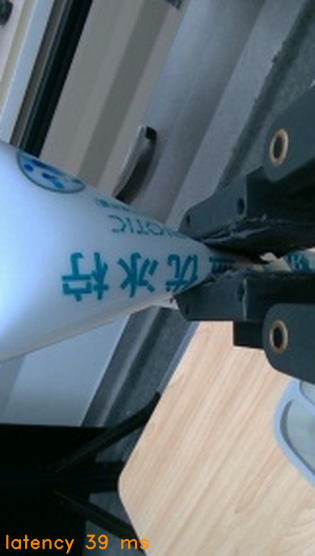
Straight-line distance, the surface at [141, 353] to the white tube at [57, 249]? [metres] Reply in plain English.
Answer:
Straight line: 1.63 meters.
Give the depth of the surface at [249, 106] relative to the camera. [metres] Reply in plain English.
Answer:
The camera is 1.47 meters from the surface at [249, 106].
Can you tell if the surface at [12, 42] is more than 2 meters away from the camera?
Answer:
No.
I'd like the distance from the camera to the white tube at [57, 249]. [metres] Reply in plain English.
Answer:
0.07 meters or so.
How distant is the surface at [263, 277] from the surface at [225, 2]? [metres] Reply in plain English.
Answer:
About 1.99 meters apart.
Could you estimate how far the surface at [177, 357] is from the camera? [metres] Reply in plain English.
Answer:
1.45 meters, roughly.
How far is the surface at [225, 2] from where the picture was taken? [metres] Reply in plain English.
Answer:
1.73 meters.
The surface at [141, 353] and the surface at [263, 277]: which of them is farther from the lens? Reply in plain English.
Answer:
I think the surface at [141, 353].
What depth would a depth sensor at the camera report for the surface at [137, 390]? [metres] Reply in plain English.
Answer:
The surface at [137, 390] sits about 1.65 meters away.
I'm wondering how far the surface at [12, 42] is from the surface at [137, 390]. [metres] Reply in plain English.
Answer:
About 1.19 meters, straight-line.
